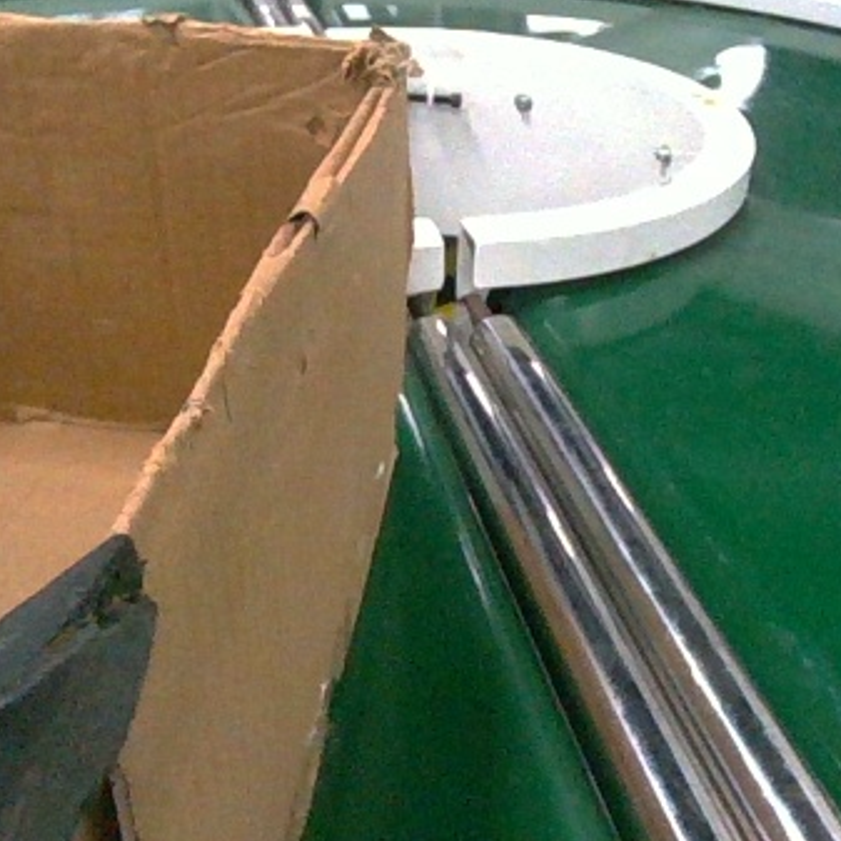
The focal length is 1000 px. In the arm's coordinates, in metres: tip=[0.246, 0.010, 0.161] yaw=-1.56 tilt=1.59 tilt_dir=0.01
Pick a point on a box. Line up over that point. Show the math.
Box: at (16, 290)
Where the gripper would land: below the picture
Offset right in the picture ~ -0.212 m
Offset up in the picture ~ 0.323 m
Picture right, in the arm's axes = (cos(yaw), sin(yaw)) = (cos(-1.56), sin(-1.56)) = (0.011, -1.000)
Picture up, in the arm's axes = (-sin(yaw), cos(yaw)) = (1.000, 0.011)
Move = offset right * picture right + offset up * picture up = -0.212 * (0.011, -1.000) + 0.323 * (1.000, 0.011) = (0.321, 0.216) m
Target = tip + move = (0.246, 0.010) + (0.321, 0.216) = (0.567, 0.226) m
Distance to move = sqrt(0.321**2 + 0.216**2) = 0.387 m
Lined up already (within 0.02 m)? 0.387 >= 0.02, so no
